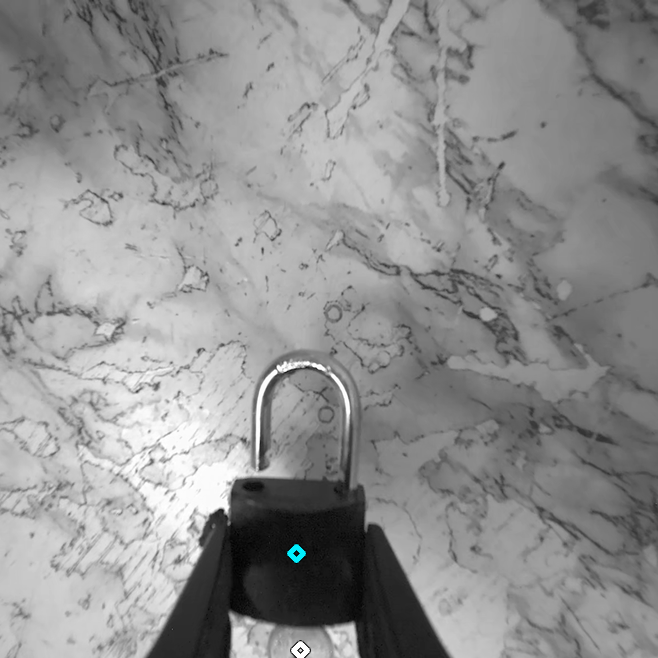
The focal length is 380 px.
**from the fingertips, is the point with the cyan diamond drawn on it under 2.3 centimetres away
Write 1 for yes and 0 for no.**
1

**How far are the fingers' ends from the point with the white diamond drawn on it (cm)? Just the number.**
1.9

